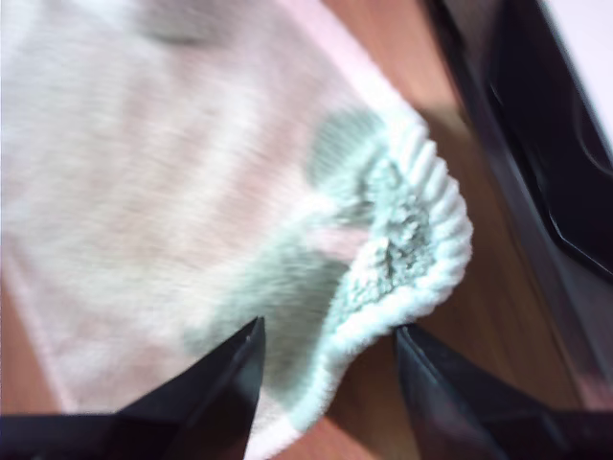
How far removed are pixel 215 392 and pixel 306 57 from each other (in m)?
0.126

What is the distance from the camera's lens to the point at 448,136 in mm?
148

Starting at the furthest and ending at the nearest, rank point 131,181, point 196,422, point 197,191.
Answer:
1. point 131,181
2. point 197,191
3. point 196,422

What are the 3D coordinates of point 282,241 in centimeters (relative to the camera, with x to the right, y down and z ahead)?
(-1.3, 0.2, 17.4)

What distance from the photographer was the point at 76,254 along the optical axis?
24.5cm

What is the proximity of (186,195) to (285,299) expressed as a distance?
0.070m

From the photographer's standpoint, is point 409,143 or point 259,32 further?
point 259,32

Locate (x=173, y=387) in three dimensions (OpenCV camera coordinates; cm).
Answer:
(-2.9, 3.1, 9.0)

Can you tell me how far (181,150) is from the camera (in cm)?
20.0

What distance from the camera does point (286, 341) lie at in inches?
6.73

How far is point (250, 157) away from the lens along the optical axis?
17.8 cm

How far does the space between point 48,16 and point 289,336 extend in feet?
0.734

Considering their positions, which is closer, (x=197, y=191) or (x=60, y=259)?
(x=197, y=191)

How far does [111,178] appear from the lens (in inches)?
9.01

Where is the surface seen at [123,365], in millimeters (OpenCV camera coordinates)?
(-103, 70, 235)

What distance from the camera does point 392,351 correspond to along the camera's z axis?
6.50 inches

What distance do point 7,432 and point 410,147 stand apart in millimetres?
115

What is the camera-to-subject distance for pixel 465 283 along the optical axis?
5.92 inches

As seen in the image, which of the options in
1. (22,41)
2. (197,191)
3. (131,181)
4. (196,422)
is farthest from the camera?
(22,41)

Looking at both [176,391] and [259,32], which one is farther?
[259,32]

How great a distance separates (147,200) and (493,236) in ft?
0.515

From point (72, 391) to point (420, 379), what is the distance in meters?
0.242

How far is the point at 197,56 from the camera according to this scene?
0.629 ft
